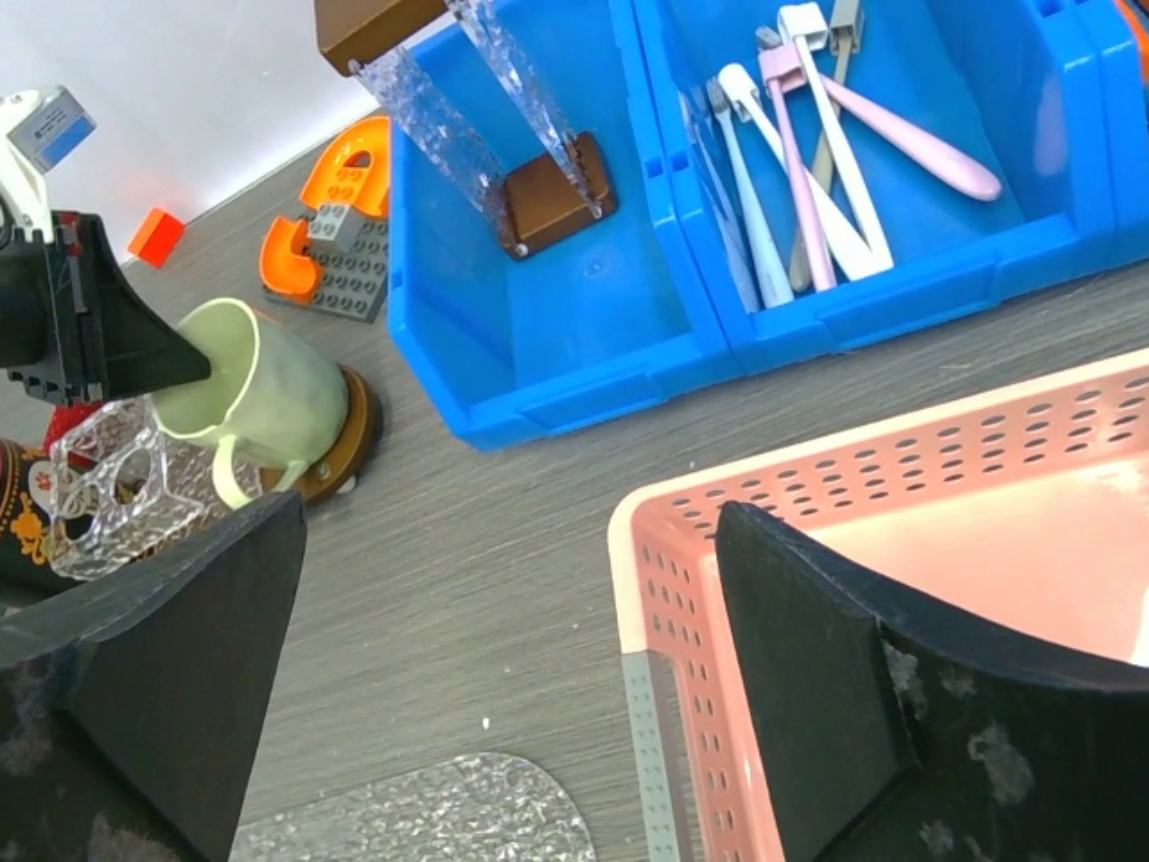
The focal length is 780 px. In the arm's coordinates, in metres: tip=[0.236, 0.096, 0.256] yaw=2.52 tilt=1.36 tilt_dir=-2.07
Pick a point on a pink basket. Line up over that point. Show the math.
Pink basket: at (1072, 483)
Where the gripper would land: (791, 681)
Error right in the image ≈ 0.124 m
Error up in the image ≈ 0.069 m
Image right, in the arm's axes = (cos(yaw), sin(yaw)) = (cos(2.52), sin(2.52)) = (-0.813, 0.582)
Image up, in the arm's axes = (-sin(yaw), cos(yaw)) = (-0.582, -0.813)
Move = error right * image right + error up * image up = 0.124 * (-0.813, 0.582) + 0.069 * (-0.582, -0.813) = (-0.141, 0.016) m
New position = tip + move = (0.236, 0.096) + (-0.141, 0.016) = (0.095, 0.112) m
Distance to move = sqrt((-0.141)^2 + 0.016^2) = 0.142 m
Already lined up (within 0.02 m)? 0.142 >= 0.02, so no
